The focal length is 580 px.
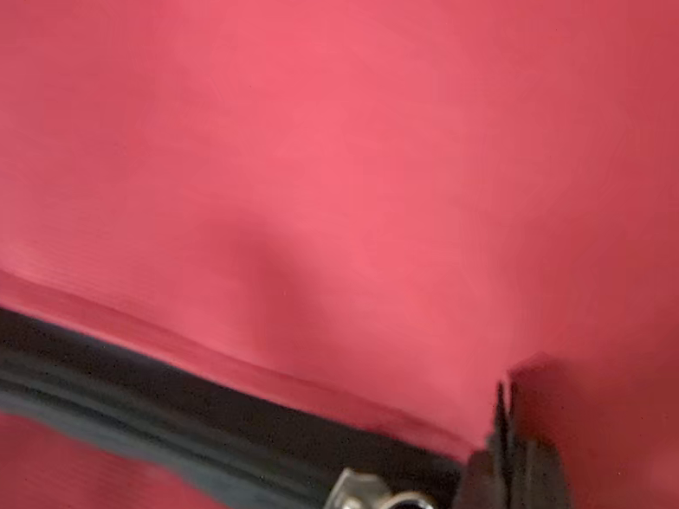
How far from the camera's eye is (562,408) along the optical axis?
10.6cm

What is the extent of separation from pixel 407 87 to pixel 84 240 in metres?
0.05

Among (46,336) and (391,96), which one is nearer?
(391,96)

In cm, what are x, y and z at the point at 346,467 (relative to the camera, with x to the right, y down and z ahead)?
(0.3, 3.4, 11.2)

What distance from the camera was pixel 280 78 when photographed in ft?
0.30

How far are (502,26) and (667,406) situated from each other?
0.07m

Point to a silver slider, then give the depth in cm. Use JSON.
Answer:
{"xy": [348, 506], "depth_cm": 11.1}

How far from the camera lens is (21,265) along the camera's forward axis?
10.8 centimetres

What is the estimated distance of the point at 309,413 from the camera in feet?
0.37

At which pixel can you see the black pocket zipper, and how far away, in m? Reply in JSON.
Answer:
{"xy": [45, 359], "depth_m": 0.109}

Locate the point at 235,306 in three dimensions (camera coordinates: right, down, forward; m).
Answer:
(-0.015, 0.007, 0.106)

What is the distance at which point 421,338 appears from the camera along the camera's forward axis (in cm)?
10.7

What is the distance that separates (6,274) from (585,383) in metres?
0.10

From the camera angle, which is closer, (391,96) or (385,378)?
(391,96)

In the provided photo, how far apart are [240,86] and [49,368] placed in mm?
49

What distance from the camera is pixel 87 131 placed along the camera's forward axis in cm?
10.1

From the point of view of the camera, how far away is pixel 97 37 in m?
0.10

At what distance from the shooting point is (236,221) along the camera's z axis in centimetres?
10.0
